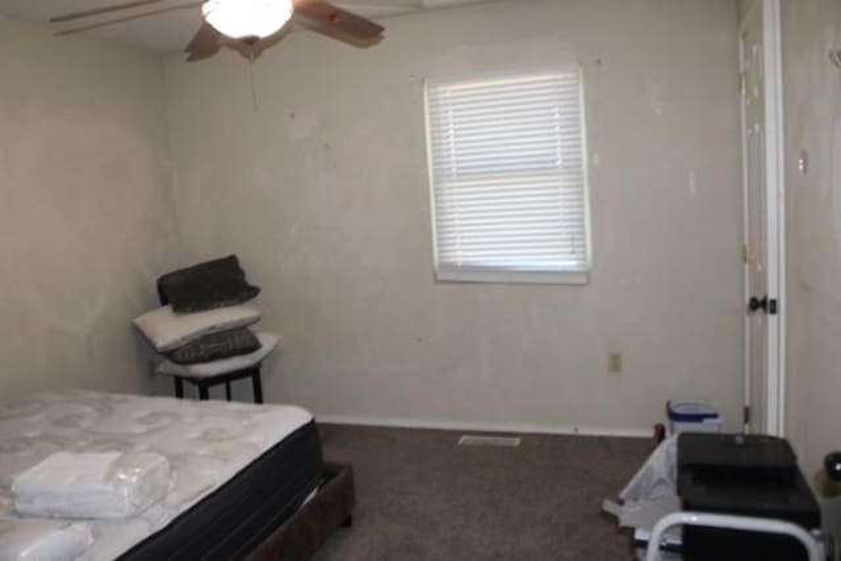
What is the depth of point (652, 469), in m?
2.457
